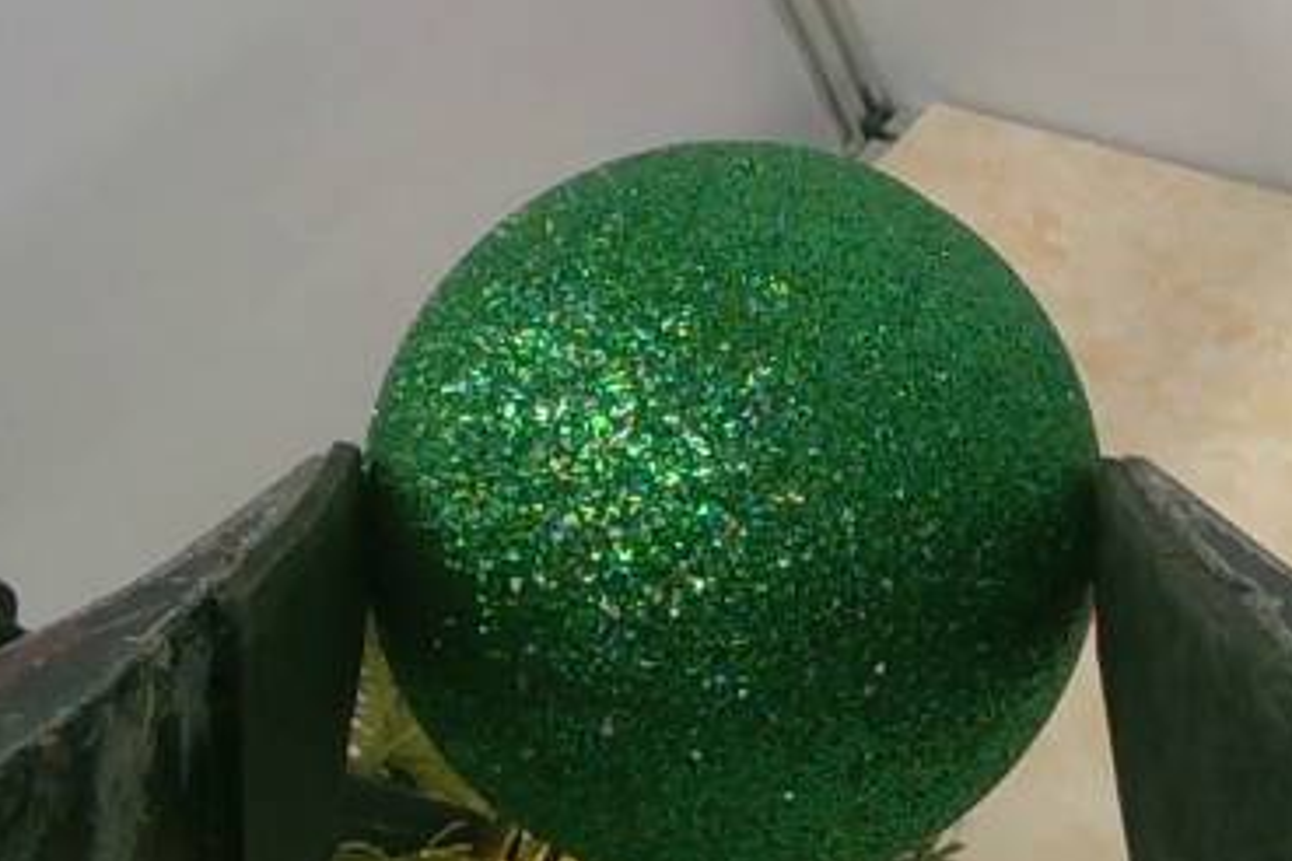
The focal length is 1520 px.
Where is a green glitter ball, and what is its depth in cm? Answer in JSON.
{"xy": [733, 446], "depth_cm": 12.5}
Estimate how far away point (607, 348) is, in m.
0.13
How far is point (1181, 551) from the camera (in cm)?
11.5
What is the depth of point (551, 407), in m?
0.13
